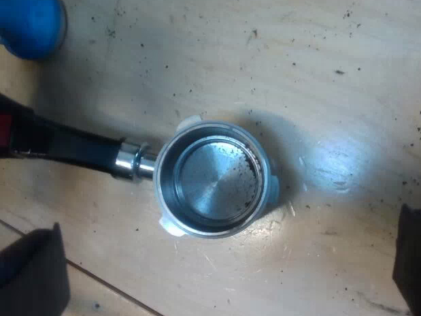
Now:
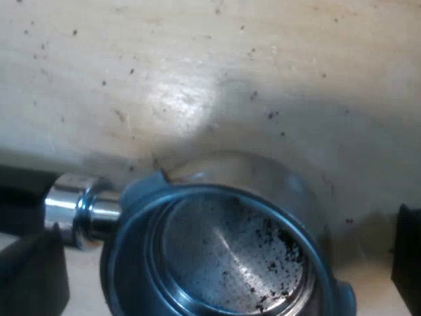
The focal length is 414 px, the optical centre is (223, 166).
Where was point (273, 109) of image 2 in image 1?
[258, 120]
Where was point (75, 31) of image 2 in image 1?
[166, 66]
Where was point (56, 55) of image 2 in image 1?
[152, 77]
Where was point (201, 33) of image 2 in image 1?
[230, 77]
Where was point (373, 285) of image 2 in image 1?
[295, 227]
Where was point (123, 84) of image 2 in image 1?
[184, 96]
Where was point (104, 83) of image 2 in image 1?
[174, 95]
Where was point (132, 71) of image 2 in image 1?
[190, 90]
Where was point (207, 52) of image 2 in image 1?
[231, 86]
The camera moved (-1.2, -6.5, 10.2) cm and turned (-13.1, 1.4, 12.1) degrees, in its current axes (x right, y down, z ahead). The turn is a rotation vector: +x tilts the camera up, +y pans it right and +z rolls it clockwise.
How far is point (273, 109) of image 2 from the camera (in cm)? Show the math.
Same point in image 1: (258, 120)
Lens distortion: small
Corrected for the turn = (258, 120) rotated by (13.1, -1.4, -12.1) degrees = (228, 15)
Shift in y = 15 - 109 = -94 px
Pixels from centre = 15 - 166 = -151 px
Depth = (focal length * move down - pixels from centre * move ahead) / shift = (414 * (-6.5) - (-151) * 10.2) / (-94) = (-2691 - (-1540.2)) / (-94) = -1150.8 / (-94) = 12.2 cm
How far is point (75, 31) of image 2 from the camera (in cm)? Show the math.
Same point in image 1: (166, 66)
Lens distortion: small
Corrected for the turn = (166, 66) rotated by (13.1, -1.4, -12.1) degrees = (118, -25)
Shift in y = -25 - 31 = -56 px
Pixels from centre = -25 - 166 = -191 px
Depth = (focal length * move down - pixels from centre * move ahead) / shift = (414 * (-6.5) - (-191) * 10.2) / (-56) = (-2691 - (-1948.2)) / (-56) = -742.8 / (-56) = 13.3 cm
